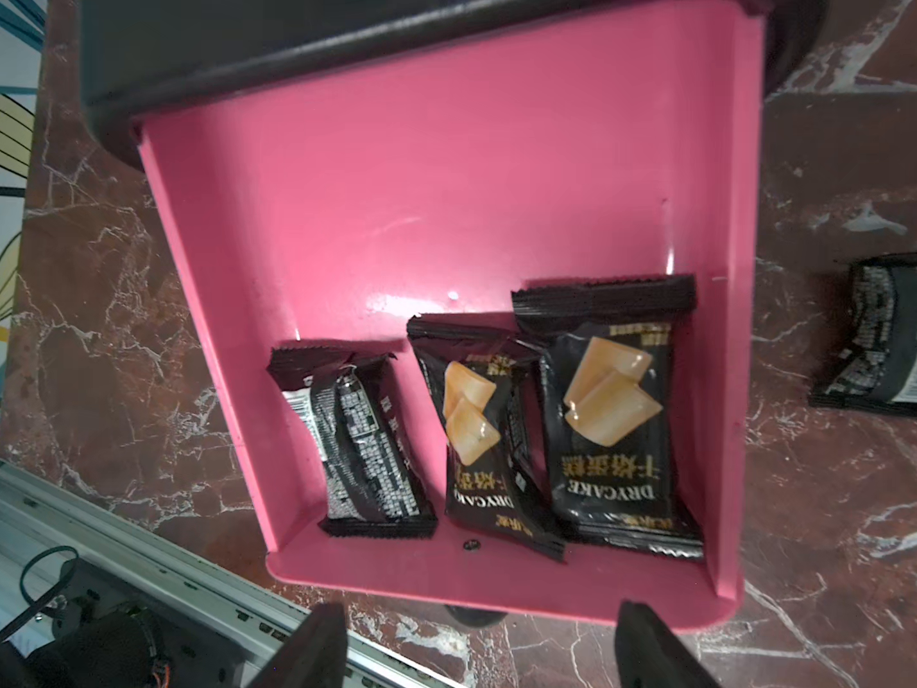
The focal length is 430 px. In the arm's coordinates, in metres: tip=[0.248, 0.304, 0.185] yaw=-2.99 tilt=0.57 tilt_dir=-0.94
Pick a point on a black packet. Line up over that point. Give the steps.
Black packet: pixel (906, 289)
Where the gripper would land: (529, 540)
Offset right in the image ≈ 0.149 m
Offset up in the image ≈ 0.090 m
Image right, in the arm's axes = (cos(yaw), sin(yaw)) = (cos(-2.99), sin(-2.99)) = (-0.989, -0.151)
Image up, in the arm's axes = (-sin(yaw), cos(yaw)) = (0.151, -0.989)
Move = offset right · image right + offset up · image up = 0.149 · (-0.989, -0.151) + 0.090 · (0.151, -0.989) = (-0.134, -0.112) m
New position = tip + move = (0.248, 0.304) + (-0.134, -0.112) = (0.114, 0.192) m
Length of the move = √((-0.134)² + (-0.112)²) = 0.175 m
Lined up to begin with (within 0.02 m)? 0.175 ≥ 0.02, so no
